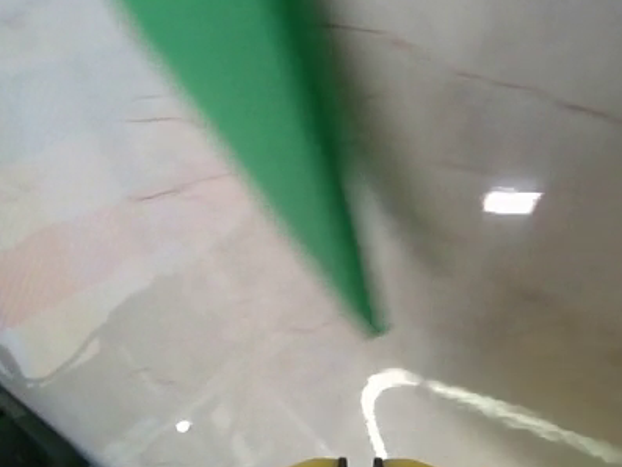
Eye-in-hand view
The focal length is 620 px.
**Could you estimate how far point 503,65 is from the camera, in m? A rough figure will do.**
0.07 metres.

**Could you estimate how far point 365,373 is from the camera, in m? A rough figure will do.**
0.11 metres.

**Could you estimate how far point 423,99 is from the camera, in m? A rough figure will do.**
0.08 metres.

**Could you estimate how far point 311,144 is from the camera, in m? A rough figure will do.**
0.09 metres.

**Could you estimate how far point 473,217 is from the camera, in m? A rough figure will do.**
0.08 metres.

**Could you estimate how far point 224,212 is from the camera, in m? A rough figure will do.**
0.12 metres.

